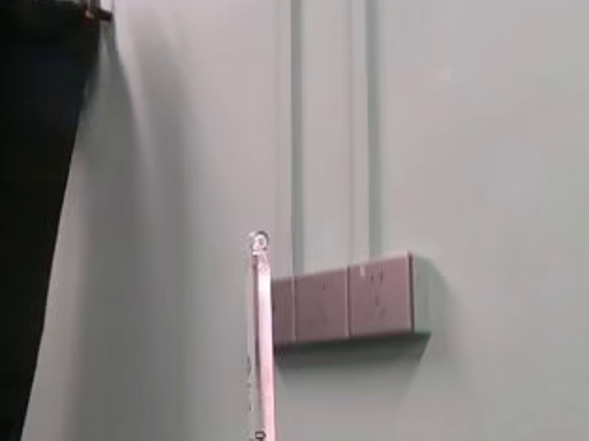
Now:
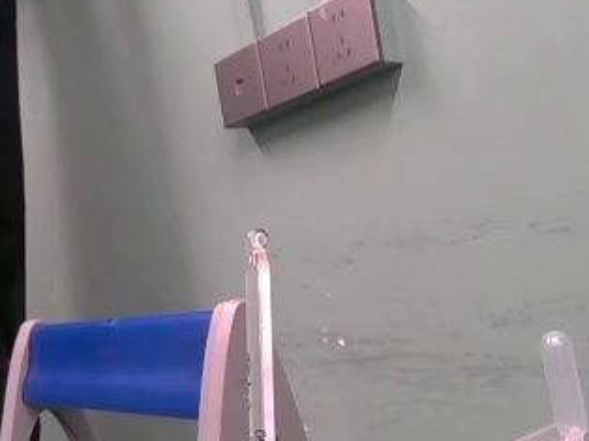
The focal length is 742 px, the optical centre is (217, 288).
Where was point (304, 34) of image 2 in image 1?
[342, 285]
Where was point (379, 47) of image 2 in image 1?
[412, 317]
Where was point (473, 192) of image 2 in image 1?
out of view
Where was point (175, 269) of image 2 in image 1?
out of view
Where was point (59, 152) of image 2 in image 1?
[80, 317]
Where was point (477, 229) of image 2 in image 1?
out of view
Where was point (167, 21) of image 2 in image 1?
[211, 228]
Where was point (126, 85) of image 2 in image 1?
[159, 274]
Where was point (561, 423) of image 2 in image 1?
out of view
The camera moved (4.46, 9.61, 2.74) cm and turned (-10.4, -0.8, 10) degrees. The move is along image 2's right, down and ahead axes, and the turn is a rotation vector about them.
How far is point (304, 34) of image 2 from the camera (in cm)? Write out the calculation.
Match in image 1: (342, 285)
Lens distortion: small
Corrected for the turn = (342, 285) rotated by (10.4, 0.8, -10) degrees = (341, 126)
Shift in y = 126 - 34 = 92 px
Pixels from centre = 126 - 288 = -162 px
Depth = (focal length * move down - pixels from centre * move ahead) / shift = (742 * 9.61 - (-162) * 2.74) / 92 = (7130.62 - (-443.88)) / 92 = 7574.5 / 92 = 82.3 cm
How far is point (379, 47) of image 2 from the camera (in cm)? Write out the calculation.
Match in image 1: (412, 317)
Lens distortion: small
Corrected for the turn = (412, 317) rotated by (10.4, 0.8, -10) degrees = (416, 146)
Shift in y = 146 - 47 = 99 px
Pixels from centre = 146 - 288 = -142 px
Depth = (focal length * move down - pixels from centre * move ahead) / shift = (742 * 9.61 - (-142) * 2.74) / 99 = (7130.62 - (-389.08)) / 99 = 7519.7 / 99 = 76.0 cm
